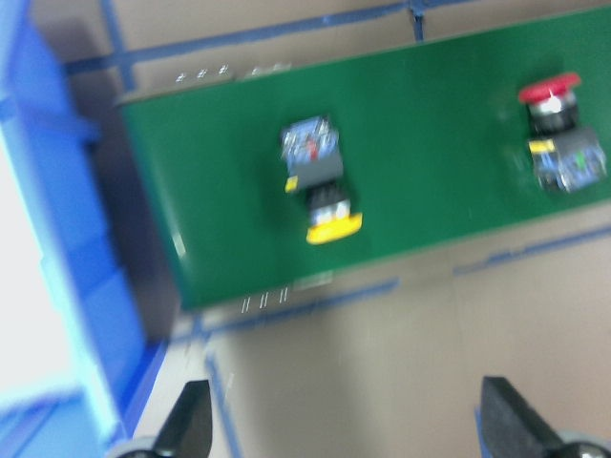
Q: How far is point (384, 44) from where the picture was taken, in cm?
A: 39.3cm.
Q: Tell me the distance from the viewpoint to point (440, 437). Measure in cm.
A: 46.8cm.
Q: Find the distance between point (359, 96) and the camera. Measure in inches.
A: 12.9in.
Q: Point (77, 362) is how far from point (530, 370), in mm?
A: 434mm.
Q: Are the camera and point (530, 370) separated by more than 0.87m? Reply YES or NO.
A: NO.
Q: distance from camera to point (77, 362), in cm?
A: 24.6cm.
